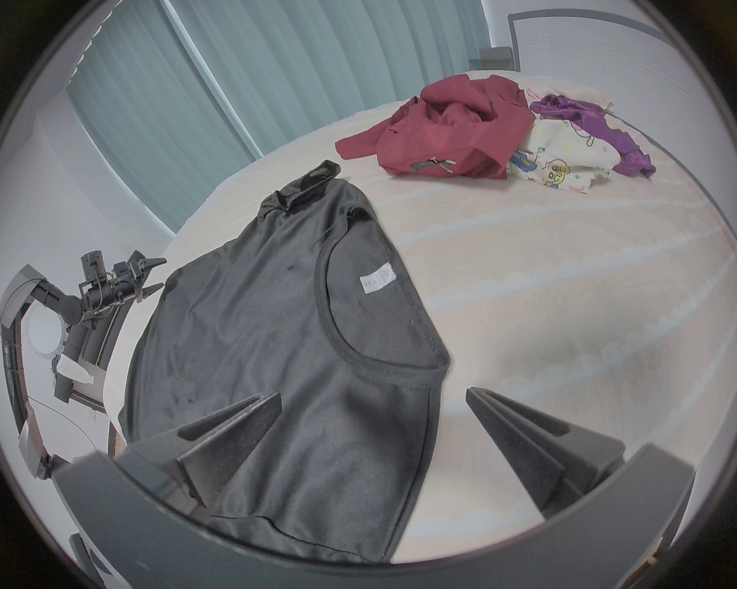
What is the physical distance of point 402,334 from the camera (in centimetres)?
13.9

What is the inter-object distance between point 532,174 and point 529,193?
37 millimetres

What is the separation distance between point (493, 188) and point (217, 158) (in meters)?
1.946

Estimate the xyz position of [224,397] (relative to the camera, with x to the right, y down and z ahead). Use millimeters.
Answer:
(-139, 100, 154)

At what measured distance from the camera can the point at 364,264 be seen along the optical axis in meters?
0.186

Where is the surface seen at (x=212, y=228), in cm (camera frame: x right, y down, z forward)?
(-46.4, -19.7, 48.4)

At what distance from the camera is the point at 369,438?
0.106 meters

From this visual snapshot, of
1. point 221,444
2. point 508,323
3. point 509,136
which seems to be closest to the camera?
point 221,444

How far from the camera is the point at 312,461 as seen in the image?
105 mm

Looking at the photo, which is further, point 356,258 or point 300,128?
point 300,128

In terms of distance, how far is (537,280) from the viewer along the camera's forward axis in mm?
122

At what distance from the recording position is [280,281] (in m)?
0.216

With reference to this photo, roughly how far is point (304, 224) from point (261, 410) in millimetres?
246

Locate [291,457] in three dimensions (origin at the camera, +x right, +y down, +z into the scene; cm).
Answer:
(-5.3, 11.4, 10.9)

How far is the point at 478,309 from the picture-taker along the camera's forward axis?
0.423 feet

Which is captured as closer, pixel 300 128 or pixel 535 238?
pixel 535 238

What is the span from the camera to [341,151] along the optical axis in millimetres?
365

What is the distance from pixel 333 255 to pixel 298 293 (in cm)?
5.4

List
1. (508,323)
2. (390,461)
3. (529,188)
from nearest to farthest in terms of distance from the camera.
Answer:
(390,461) < (508,323) < (529,188)

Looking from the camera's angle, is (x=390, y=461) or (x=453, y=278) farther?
(x=453, y=278)

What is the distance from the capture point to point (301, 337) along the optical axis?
0.544 ft

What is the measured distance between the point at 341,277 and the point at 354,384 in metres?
0.099

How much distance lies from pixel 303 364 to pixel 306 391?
0.023m
